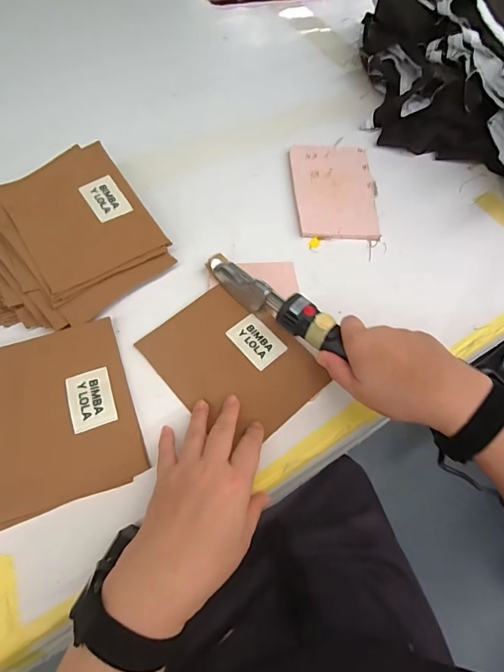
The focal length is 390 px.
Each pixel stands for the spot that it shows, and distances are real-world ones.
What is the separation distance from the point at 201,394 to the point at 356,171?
0.402m

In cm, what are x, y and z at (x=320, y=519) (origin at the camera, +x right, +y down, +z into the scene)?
(9.6, 25.9, 55.3)

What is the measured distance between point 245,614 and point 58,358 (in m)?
0.327

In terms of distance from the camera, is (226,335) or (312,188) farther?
(312,188)

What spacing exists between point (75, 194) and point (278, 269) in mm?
256

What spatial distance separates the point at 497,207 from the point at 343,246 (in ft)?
0.831

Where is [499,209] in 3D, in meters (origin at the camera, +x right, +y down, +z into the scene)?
(0.357, -0.183, 0.560)

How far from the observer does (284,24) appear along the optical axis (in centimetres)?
72.8

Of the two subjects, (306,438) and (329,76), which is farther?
(329,76)

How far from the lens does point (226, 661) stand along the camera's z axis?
347mm

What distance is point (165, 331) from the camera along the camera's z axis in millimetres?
428

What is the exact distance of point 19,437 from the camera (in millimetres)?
355

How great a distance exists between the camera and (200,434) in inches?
13.57

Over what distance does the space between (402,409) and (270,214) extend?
32.1 cm

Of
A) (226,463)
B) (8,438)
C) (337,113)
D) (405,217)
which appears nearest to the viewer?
(226,463)

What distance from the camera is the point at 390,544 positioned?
52.6 cm

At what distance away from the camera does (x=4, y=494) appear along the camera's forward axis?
33.7 centimetres

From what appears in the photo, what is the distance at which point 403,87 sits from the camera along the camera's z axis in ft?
2.011

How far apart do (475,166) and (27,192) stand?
632 mm

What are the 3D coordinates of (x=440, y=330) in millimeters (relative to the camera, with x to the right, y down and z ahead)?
(220, -7, 454)

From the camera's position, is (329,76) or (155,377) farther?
(329,76)

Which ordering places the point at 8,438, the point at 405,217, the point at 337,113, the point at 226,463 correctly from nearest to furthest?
1. the point at 226,463
2. the point at 8,438
3. the point at 405,217
4. the point at 337,113

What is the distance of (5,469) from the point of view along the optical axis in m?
0.345
